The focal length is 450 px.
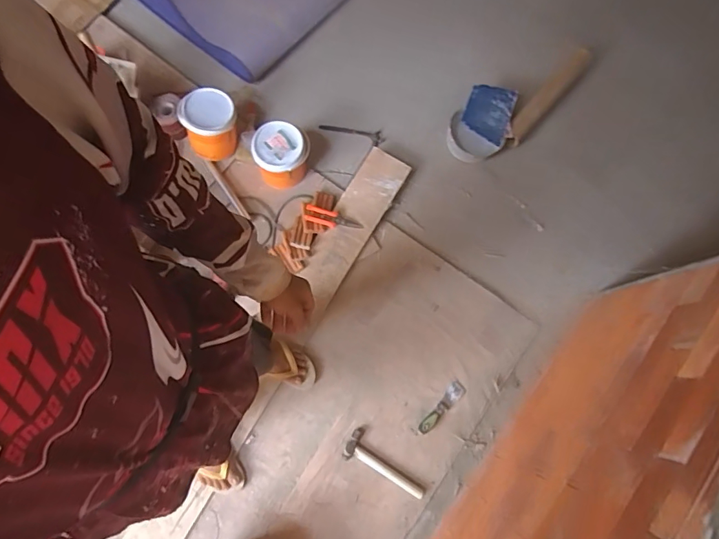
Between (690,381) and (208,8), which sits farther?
(208,8)

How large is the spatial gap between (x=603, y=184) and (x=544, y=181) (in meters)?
0.190

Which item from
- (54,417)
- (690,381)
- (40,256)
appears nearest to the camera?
(40,256)

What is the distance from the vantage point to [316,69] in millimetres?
1666

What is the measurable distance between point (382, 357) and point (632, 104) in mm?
1242

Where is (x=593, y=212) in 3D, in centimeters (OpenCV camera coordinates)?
(76.0, -18.5, 151.7)

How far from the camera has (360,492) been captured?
128.6cm

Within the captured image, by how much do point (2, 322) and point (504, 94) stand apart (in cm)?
162.3

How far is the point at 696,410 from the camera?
761mm

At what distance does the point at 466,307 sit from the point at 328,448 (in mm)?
598

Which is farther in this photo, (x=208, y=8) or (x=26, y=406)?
(x=208, y=8)

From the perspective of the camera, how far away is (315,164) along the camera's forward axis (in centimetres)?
151.6

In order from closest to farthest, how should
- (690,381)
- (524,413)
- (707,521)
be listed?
(707,521) → (690,381) → (524,413)

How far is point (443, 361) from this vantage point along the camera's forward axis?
4.577 ft

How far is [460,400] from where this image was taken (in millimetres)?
1372

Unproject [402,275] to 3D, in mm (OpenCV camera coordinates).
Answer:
(136, 20, 1452)

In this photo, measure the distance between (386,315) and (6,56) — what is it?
125.3 centimetres

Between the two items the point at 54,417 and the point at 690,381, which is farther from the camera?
the point at 690,381

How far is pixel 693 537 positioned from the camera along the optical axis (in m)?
0.629

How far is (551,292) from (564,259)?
0.412ft

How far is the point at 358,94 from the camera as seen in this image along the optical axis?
64.92 inches

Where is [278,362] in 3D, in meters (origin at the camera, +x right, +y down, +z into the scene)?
(-0.242, 0.274, 1.323)

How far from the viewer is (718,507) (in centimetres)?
63.7
